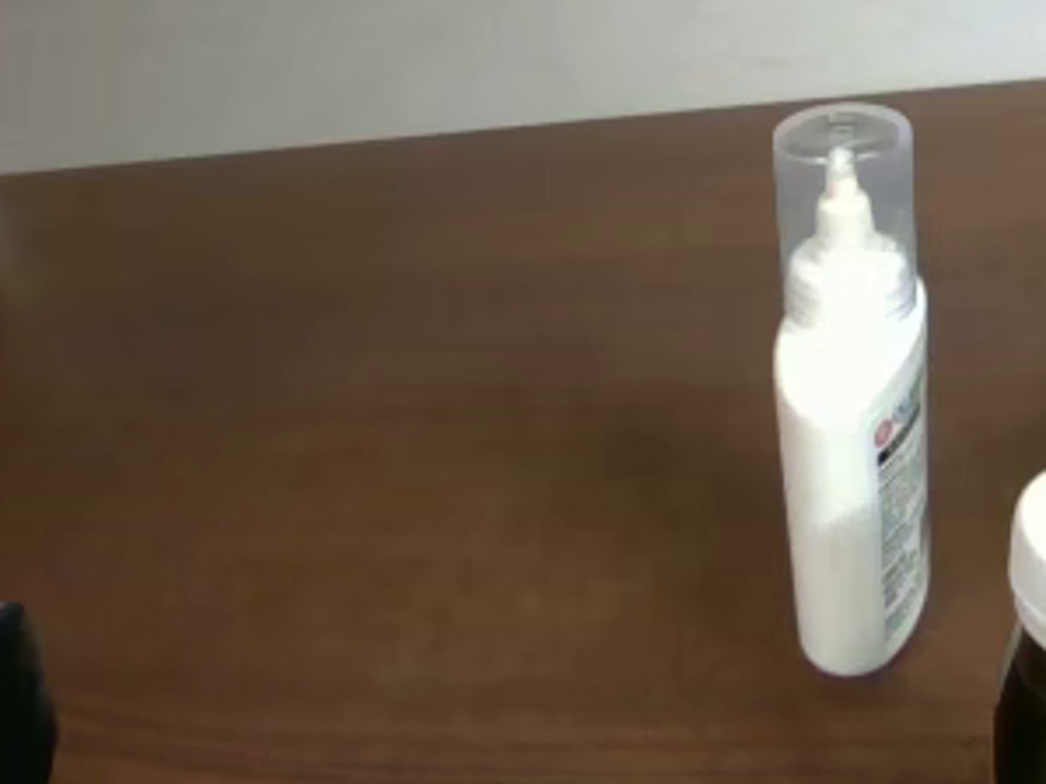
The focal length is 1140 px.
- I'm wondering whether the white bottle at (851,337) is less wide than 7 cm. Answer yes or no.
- yes
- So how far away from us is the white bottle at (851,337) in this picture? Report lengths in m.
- 0.25 m
